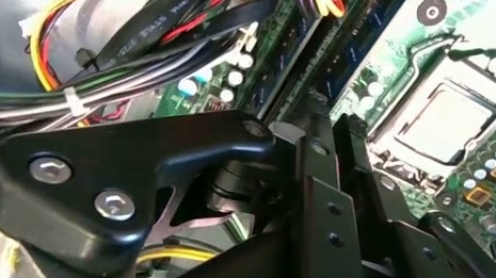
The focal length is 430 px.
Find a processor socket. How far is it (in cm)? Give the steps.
Position in the image: (448, 112)
Edge pixels: (401, 160), (488, 72)
Size in the image = √((488 − 401)² + (160 − 72)²) = 124 px
True size ≈ 5.5 cm
Distance = focal length × true size / size in the image = 430 × 5.5 / 124 = 19.1 cm
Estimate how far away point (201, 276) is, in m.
0.071
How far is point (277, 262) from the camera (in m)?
0.081
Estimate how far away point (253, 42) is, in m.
0.153
